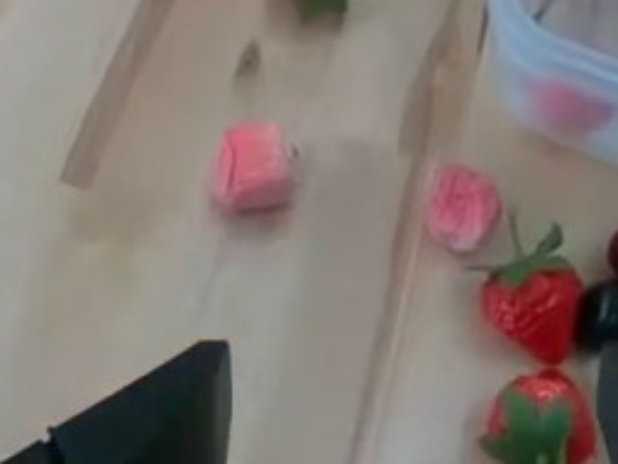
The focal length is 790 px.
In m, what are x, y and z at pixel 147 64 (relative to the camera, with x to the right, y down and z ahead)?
(-0.059, -0.062, 0.294)

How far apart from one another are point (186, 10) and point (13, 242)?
109mm

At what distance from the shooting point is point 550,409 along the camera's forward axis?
22.5 cm

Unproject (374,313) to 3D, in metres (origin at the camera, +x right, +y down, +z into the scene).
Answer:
(0.022, 0.027, 0.263)

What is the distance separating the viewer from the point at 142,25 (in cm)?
30.1

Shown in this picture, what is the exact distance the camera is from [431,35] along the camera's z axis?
30.9cm

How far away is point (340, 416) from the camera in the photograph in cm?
24.9

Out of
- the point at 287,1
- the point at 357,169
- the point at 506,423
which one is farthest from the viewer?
the point at 287,1

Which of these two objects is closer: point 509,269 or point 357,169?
point 509,269

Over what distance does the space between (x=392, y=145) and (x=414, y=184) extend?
17 mm

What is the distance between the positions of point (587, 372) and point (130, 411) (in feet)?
0.685

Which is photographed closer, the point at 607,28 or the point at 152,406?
the point at 152,406

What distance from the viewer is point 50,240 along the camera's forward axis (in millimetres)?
265

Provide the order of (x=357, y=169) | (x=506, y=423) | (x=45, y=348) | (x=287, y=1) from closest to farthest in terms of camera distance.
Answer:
(x=506, y=423)
(x=45, y=348)
(x=357, y=169)
(x=287, y=1)

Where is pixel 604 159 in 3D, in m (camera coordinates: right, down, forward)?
(0.110, -0.027, 0.290)

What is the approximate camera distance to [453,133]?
0.959 feet

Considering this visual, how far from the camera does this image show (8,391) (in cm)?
24.5

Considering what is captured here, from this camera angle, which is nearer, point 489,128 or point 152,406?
point 152,406

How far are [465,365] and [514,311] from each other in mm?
26

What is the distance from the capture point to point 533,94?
0.881ft

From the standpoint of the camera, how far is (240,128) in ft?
0.851

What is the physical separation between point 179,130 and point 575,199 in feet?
0.475

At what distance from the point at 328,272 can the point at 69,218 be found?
8.9cm
